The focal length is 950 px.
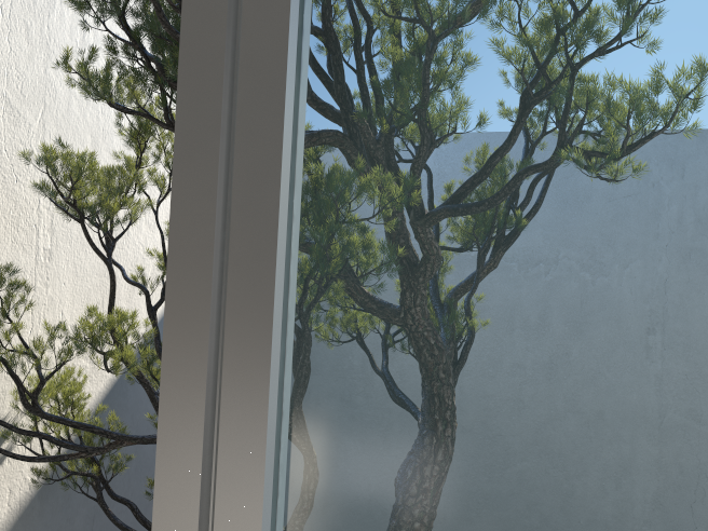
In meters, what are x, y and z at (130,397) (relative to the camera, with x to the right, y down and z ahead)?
(-1.10, 0.65, 4.70)

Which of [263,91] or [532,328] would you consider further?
[263,91]

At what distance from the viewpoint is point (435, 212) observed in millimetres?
335

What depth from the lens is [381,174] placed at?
1.12 ft

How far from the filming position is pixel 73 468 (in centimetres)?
363

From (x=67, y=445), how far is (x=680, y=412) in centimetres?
297

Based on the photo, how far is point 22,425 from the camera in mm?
3907

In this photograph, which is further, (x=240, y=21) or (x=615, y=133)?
(x=240, y=21)

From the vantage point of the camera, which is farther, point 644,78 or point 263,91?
point 263,91

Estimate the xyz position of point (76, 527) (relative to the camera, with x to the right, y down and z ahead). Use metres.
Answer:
(-1.25, 1.17, 4.25)

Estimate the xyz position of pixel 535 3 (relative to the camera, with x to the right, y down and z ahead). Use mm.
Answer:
(62, -89, 334)

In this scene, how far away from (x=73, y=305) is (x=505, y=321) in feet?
13.6

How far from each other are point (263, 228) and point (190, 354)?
5cm

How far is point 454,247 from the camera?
331mm

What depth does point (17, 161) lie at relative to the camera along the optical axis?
12.8ft

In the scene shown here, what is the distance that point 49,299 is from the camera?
409 centimetres

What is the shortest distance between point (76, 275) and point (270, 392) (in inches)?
162

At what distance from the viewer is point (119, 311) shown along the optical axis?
302 centimetres

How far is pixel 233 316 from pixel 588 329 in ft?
0.40

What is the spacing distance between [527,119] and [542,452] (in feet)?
0.37

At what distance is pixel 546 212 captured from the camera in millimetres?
323
